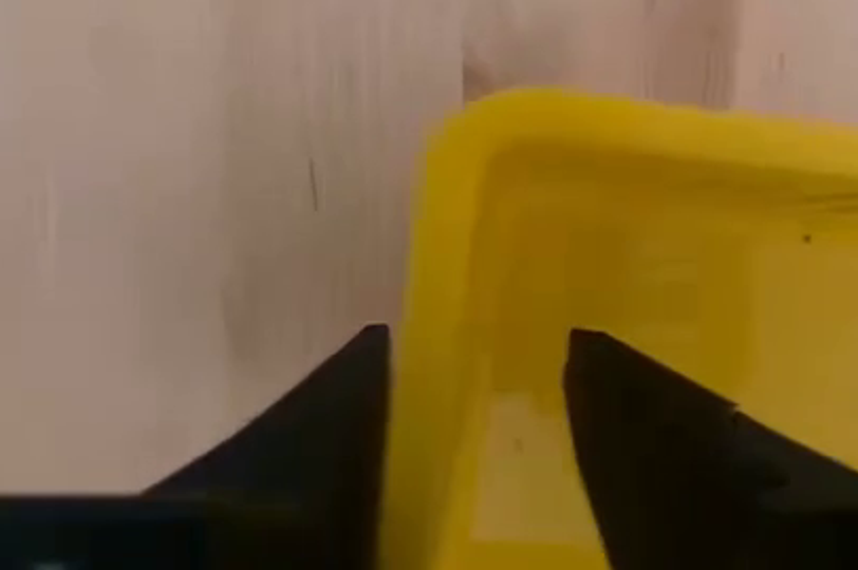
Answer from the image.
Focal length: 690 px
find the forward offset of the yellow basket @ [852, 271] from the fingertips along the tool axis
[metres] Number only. 0.020
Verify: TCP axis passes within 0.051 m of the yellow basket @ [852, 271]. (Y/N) N
